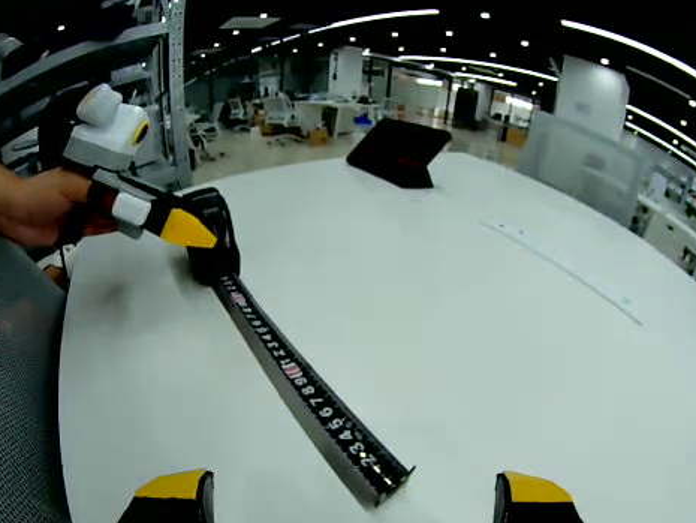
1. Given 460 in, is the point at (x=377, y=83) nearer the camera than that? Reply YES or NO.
YES
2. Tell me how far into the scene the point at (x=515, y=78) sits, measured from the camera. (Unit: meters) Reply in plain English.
The point at (x=515, y=78) is at a depth of 4.856 m.
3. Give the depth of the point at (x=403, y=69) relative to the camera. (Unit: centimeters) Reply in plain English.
Along the camera's viewing axis, the point at (x=403, y=69) is 541.1 cm out.
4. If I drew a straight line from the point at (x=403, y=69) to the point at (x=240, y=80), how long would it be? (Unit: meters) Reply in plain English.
The 3D distance between the point at (x=403, y=69) and the point at (x=240, y=80) comes to 3.049 m.
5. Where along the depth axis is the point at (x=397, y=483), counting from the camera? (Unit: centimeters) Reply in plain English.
The distance between the lens and the point at (x=397, y=483) is 12.9 cm.
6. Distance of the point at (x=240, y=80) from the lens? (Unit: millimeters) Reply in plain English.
The point at (x=240, y=80) sits 4902 mm from the camera.
